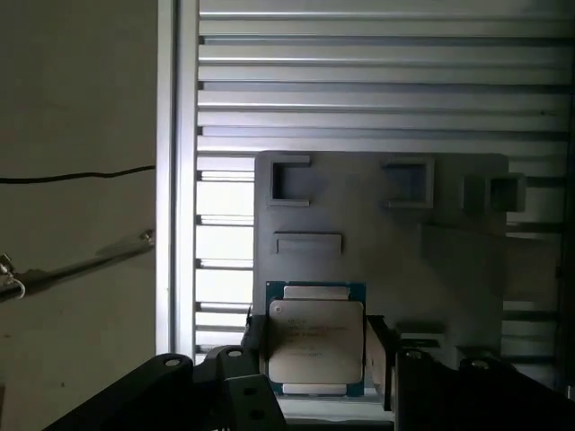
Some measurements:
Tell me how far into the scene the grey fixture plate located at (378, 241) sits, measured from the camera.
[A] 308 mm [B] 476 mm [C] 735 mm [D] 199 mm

[A]

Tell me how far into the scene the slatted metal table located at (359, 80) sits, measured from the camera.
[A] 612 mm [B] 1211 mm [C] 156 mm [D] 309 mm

[D]

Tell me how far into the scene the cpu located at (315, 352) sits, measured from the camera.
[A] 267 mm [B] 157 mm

[B]

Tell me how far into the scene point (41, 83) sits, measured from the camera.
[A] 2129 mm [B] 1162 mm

[B]

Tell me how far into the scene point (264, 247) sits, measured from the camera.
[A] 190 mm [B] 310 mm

[B]

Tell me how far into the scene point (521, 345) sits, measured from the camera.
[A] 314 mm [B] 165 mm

[A]

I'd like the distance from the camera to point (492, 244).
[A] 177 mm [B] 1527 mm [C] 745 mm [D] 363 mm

[A]

